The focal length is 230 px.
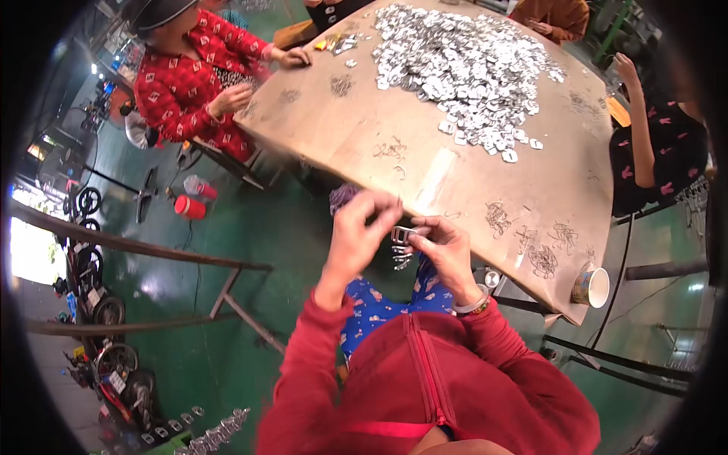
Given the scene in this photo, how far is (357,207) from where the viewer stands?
0.914 feet

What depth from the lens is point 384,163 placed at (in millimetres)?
516

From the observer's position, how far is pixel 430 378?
249mm

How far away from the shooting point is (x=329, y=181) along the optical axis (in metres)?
1.29

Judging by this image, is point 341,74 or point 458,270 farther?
point 341,74

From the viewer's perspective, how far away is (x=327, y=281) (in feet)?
0.97

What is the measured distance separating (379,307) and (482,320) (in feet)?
1.09

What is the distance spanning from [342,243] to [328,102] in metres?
0.49

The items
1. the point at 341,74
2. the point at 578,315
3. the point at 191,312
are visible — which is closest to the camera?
the point at 578,315

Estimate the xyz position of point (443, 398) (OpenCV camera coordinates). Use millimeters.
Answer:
(90, 201, 217)

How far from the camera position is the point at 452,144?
50.8 centimetres

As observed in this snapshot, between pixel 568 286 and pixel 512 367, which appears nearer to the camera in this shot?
pixel 512 367

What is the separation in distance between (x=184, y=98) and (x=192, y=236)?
4.203 ft

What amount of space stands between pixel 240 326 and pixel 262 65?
1.44 meters

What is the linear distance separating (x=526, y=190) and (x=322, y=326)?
53.2cm

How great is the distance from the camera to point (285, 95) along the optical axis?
599 mm

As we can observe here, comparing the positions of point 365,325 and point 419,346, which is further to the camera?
point 365,325

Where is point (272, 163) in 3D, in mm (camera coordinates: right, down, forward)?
(-654, -464, 1435)

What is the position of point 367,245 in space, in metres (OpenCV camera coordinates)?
(-0.002, 0.017, 0.283)

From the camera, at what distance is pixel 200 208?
1.39 meters

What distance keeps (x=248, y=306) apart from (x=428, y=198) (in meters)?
1.31

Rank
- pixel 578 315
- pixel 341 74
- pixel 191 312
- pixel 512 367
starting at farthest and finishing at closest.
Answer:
pixel 191 312
pixel 341 74
pixel 578 315
pixel 512 367

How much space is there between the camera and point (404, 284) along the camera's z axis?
3.511ft
